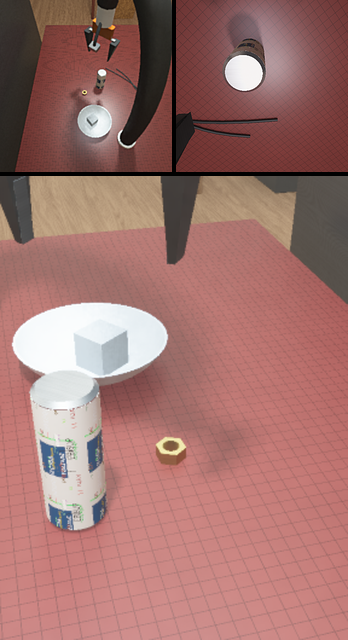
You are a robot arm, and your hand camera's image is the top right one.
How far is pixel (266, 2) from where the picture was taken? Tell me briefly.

30.4 cm.

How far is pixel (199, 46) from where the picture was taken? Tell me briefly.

33.2 cm.

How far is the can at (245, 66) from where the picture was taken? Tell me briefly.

20.8 cm.

